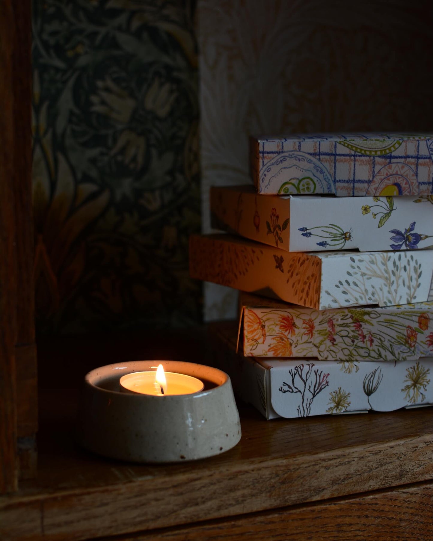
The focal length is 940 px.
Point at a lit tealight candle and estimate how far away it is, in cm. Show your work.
Position in the image: (160, 383)
Opposite edges: (120, 382), (203, 385)
Apparent size = √((203 - 120)² + (385 - 382)²) = 83 px
True size ≈ 4.0 cm
Depth = focal length × true size / apparent size = 940 × 4.0 / 83 = 45.3 cm
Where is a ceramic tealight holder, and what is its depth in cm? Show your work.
Position in the image: (157, 415)
Opposite edges: (79, 414), (238, 417)
Apparent size = √((238 - 79)² + (417 - 414)²) = 159 px
True size ≈ 6.8 cm
Depth = focal length × true size / apparent size = 940 × 6.8 / 159 = 40.2 cm
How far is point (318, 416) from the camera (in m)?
0.464
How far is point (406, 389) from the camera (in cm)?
47.0
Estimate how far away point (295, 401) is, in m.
0.457
